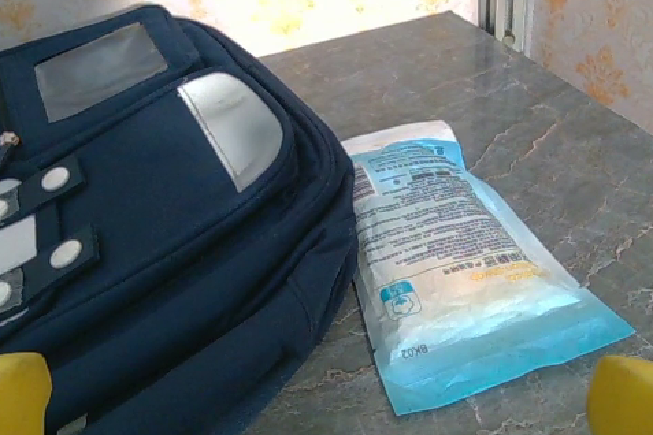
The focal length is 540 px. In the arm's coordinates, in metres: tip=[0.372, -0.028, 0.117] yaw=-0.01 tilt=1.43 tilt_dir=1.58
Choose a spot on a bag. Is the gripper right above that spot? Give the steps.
Bag: pixel (111, 199)
Going straight down, the gripper lands: below the image
Gap right in the image: about -0.105 m
Gap up in the image: about 0.142 m
Image right, in the arm's axes = (cos(yaw), sin(yaw)) = (cos(-0.01), sin(-0.01)) = (1.000, -0.010)
Image up, in the arm's axes = (-sin(yaw), cos(yaw)) = (0.010, 1.000)
Move = gap right * image right + gap up * image up = -0.105 * (1.000, -0.010) + 0.142 * (0.010, 1.000) = (-0.104, 0.143) m
New position = tip + move = (0.372, -0.028) + (-0.104, 0.143) = (0.268, 0.115) m
Distance to move = sqrt((-0.104)^2 + 0.143^2) = 0.177 m
Lined up (within 0.02 m)? 0.177 >= 0.02, so no
